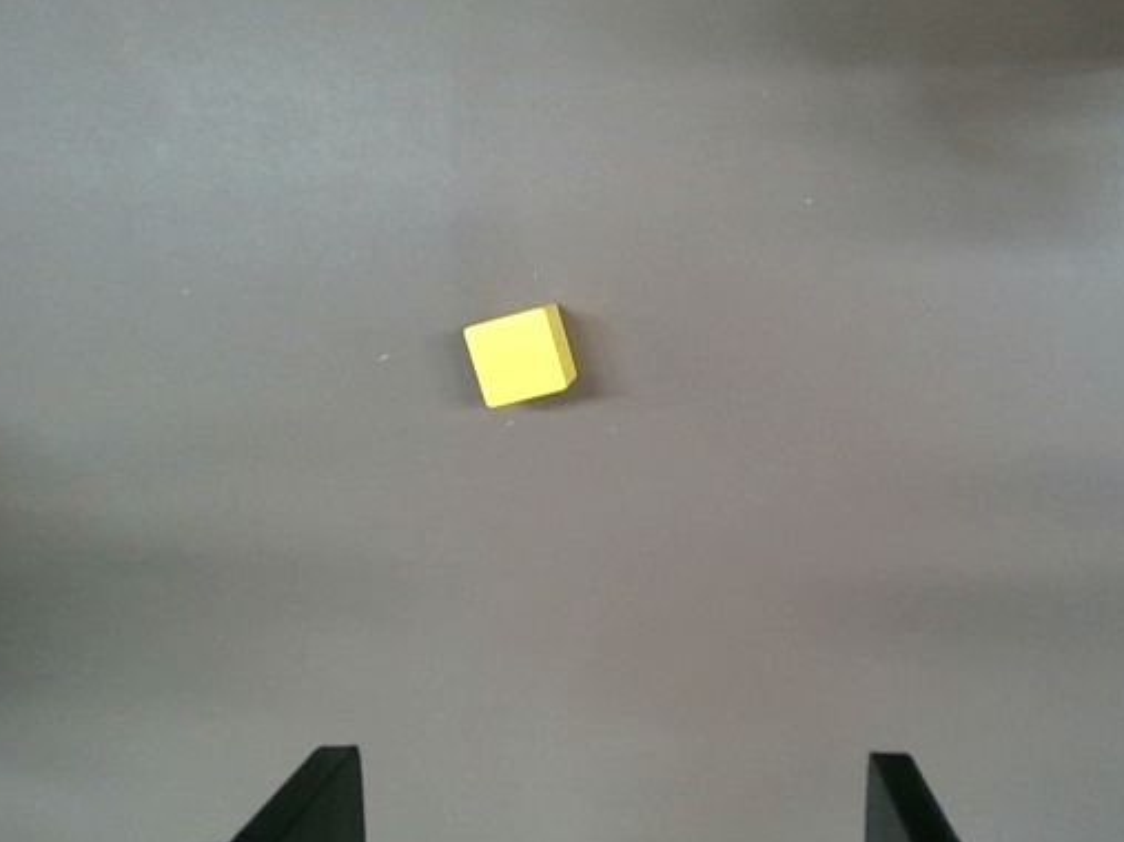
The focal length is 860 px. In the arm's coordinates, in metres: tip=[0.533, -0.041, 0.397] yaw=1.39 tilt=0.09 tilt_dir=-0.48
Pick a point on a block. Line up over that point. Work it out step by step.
Block: pixel (524, 360)
Spot straight below the gripper: (673, 429)
Gap right in the picture ≈ -0.084 m
Gap up in the picture ≈ 0.051 m
Picture right, in the arm's axes = (cos(yaw), sin(yaw)) = (cos(1.39), sin(1.39)) = (0.180, 0.984)
Picture up, in the arm's axes = (-sin(yaw), cos(yaw)) = (-0.984, 0.180)
Move = gap right × picture right + gap up × picture up = -0.084 × (0.180, 0.984) + 0.051 × (-0.984, 0.180) = (-0.065, -0.073) m
Goal = tip + move = (0.533, -0.041) + (-0.065, -0.073) = (0.468, -0.114) m
Length of the move = √((-0.065)² + (-0.073)²) = 0.098 m
Lined up before moving (within 0.02 m)? 0.098 ≥ 0.02, so no
